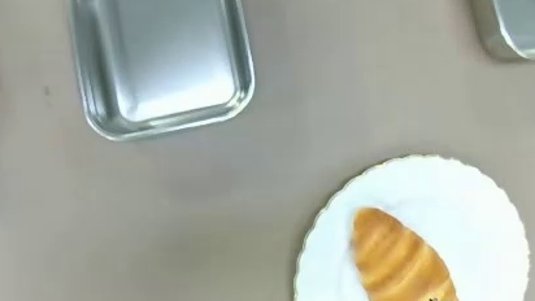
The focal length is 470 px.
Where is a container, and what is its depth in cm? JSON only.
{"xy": [159, 14], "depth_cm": 37.2}
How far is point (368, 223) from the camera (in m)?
0.369
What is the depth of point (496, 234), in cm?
39.0
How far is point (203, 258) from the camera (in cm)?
39.9
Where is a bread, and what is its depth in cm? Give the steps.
Position in the image: (401, 269)
Edge pixels: (363, 287), (429, 245)
Apparent size = √((429 - 363)² + (287 - 245)²) = 78 px
Real size ≈ 6.4 cm
Distance = focal length × real size / apparent size = 470 × 6.4 / 78 = 38.6 cm
